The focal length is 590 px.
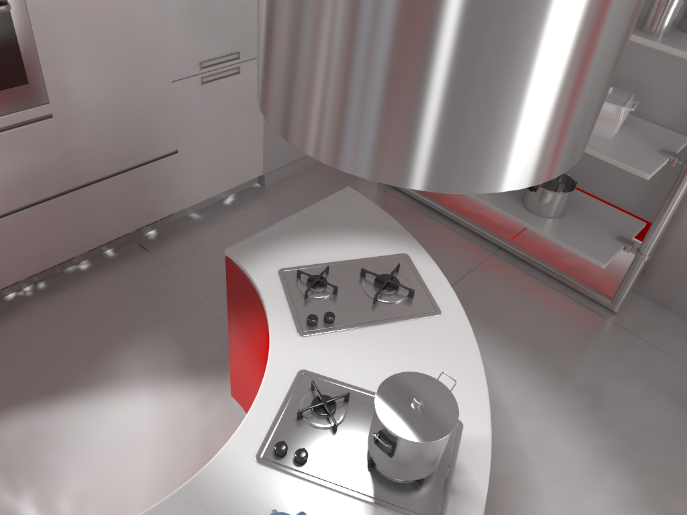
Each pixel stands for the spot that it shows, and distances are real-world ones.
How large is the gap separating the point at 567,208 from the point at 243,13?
1996 mm

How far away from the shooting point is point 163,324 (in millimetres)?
2861

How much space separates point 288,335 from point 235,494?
0.49 m

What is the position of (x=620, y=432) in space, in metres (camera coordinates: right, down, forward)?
(1.23, 0.78, 2.63)

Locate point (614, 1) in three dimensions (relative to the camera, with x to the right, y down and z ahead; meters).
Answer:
(0.37, -0.35, 0.81)

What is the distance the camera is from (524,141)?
90 cm

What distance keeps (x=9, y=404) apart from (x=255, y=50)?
2.10 m

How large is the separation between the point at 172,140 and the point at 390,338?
6.29 ft

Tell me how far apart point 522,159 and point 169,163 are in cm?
258

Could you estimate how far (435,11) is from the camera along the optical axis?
0.76m

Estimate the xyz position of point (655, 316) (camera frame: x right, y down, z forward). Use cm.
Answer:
(170, 32, 324)

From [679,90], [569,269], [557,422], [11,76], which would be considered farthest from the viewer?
[569,269]

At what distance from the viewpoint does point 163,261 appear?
320 centimetres

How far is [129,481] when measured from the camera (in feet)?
7.36

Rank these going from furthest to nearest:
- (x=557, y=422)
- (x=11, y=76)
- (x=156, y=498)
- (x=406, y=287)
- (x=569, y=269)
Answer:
(x=569, y=269) > (x=557, y=422) > (x=11, y=76) > (x=156, y=498) > (x=406, y=287)

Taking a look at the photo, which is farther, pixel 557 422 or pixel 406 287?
pixel 557 422

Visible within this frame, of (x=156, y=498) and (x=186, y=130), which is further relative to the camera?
(x=186, y=130)

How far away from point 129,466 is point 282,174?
2.13 metres

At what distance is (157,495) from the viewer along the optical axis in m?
2.21

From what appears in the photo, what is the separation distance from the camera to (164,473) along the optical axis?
2281mm

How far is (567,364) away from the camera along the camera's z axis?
2.91m

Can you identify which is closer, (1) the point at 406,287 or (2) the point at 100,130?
(1) the point at 406,287

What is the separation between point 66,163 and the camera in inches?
107
